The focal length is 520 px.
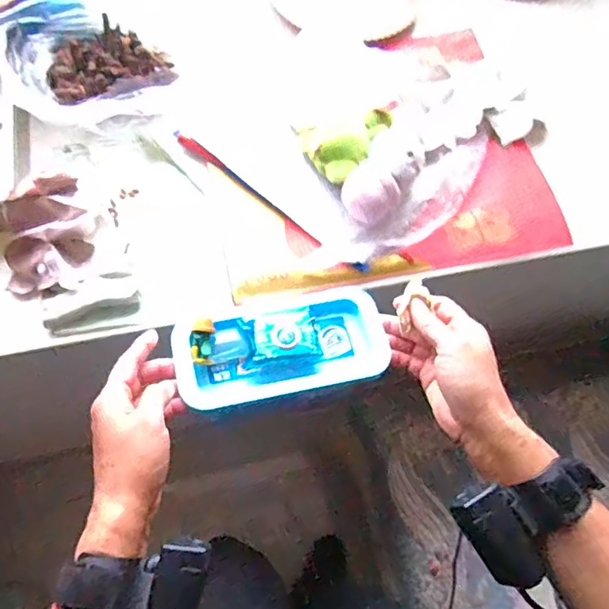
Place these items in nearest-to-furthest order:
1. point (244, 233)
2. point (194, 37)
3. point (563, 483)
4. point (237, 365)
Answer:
point (563, 483) → point (237, 365) → point (244, 233) → point (194, 37)

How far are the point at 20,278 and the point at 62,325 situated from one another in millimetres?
76

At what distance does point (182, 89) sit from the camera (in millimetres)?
684

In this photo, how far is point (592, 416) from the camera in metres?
1.08

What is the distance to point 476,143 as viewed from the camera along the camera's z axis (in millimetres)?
699

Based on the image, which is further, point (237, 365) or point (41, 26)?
point (41, 26)

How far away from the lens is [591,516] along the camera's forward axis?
36.7 cm

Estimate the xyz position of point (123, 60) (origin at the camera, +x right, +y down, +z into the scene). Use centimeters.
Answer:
(-24.5, -33.0, 67.5)

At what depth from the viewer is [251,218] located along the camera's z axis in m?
0.64

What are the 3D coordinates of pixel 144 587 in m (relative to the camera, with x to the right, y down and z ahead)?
(-0.104, 0.183, 0.336)

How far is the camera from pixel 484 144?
70.4 cm

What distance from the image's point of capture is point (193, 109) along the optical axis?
0.68 metres

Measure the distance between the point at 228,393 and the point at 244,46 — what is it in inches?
21.06

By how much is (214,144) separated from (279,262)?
0.19 metres

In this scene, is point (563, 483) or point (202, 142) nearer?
point (563, 483)

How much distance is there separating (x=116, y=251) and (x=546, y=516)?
498 millimetres

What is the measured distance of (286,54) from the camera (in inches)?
28.46

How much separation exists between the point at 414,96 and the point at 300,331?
41.1cm

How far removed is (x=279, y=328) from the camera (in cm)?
44.0

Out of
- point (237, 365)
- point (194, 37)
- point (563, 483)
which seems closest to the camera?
point (563, 483)

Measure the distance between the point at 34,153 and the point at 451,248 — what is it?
555 mm

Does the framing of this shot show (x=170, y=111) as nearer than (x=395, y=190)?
No

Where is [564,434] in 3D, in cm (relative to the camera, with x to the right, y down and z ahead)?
(51.1, 25.5, 107.4)
